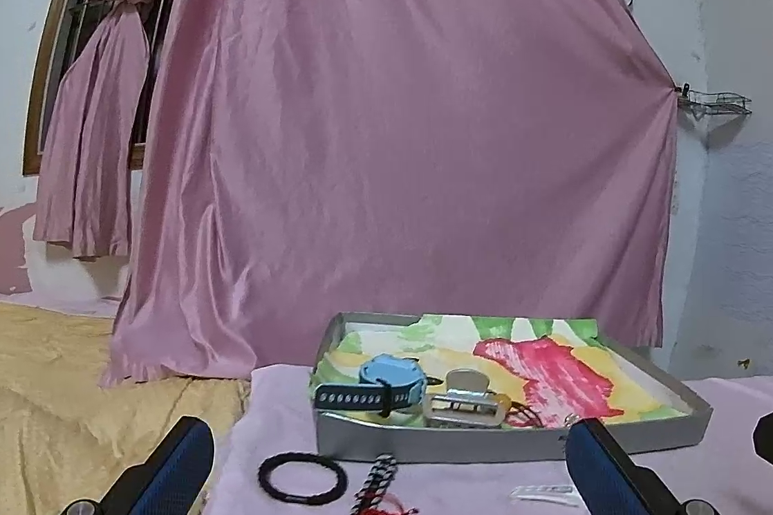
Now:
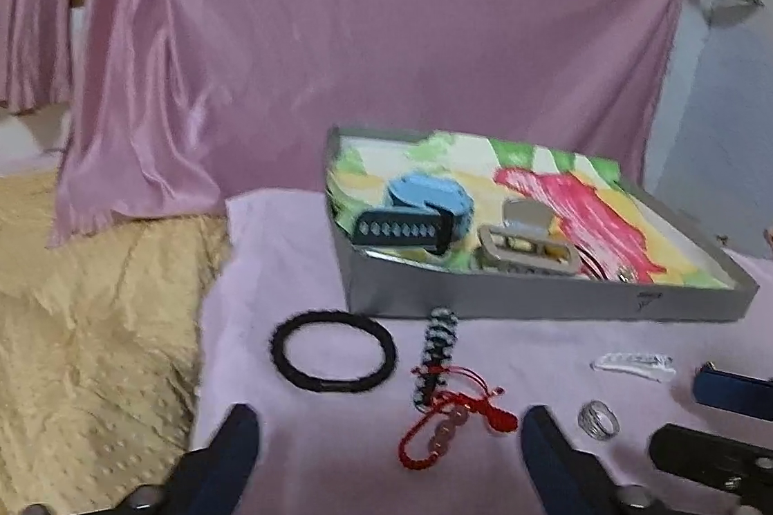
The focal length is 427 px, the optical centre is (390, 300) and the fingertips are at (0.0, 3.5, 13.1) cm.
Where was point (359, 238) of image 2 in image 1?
[320, 404]
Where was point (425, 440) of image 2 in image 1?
out of view
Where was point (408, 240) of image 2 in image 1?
[358, 405]
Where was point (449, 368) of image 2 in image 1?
[383, 494]
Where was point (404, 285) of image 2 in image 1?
[354, 437]
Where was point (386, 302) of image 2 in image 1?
[347, 449]
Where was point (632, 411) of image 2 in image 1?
out of view
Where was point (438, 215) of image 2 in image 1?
[382, 387]
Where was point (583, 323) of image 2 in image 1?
[511, 464]
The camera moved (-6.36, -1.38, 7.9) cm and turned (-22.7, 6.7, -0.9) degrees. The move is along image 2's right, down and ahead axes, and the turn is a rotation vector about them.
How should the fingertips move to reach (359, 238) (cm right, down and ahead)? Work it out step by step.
Match in image 1: (320, 404)
Lens distortion: small
Corrected for the turn = (320, 404) rotated by (22.7, -6.7, 0.9) degrees = (268, 231)
Disparity in x = 268 − 359 = -91 px
Pixels from centre = 268 − 390 = -122 px
Depth = (focal length × move right − pixels from centre × move ahead) / disparity = (427 × (-6.36) − (-122) × 7.9) / (-91) = (-2715.72 − (-963.8)) / (-91) = -1751.92 / (-91) = 19.3 cm
Right of the camera = (x − centre x) × depth / focal length = (359 − 390) × 19.3 / 427 = -1.4 cm
Down from the camera = (y − centre y) × depth / focal length = (238 − 300) × 19.3 / 427 = -2.8 cm
From the fingertips = (right, down, depth) − fingertips = (-1.4, -2.8, 19.3) − (0.0, 3.5, 13.1) = (-1.4, -6.3, 6.2) cm
Between the fingers? no
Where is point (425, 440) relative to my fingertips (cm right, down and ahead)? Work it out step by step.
Match in image 1: out of view, so can't triangulate
Estimated depth ≈ 15.8 cm
Right of the camera ≈ 1.4 cm
Down from the camera ≈ 5.4 cm
From the fingertips = (right, down, depth) − fingertips = (1.4, 5.4, 15.8) − (0.0, 3.5, 13.1) = (1.4, 1.9, 2.7) cm
Between the fingers? no
